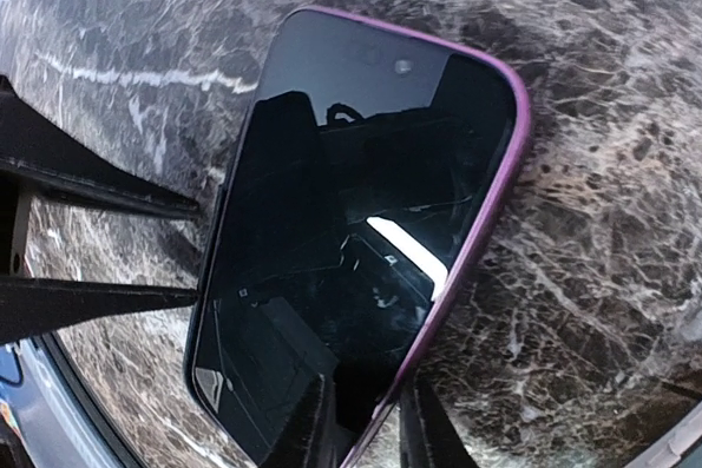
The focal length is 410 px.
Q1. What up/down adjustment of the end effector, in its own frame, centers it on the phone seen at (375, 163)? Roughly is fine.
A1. up 0.05 metres

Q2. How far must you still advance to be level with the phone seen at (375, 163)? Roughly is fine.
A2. 0.02 metres

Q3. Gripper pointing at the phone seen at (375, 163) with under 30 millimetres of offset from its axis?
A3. no

